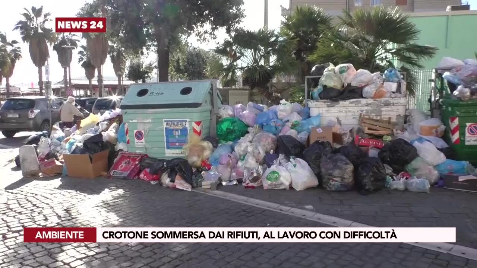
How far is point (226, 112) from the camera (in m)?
7.145
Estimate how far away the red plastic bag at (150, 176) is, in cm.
623.2
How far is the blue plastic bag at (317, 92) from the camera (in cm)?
674.2
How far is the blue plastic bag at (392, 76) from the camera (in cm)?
649.6
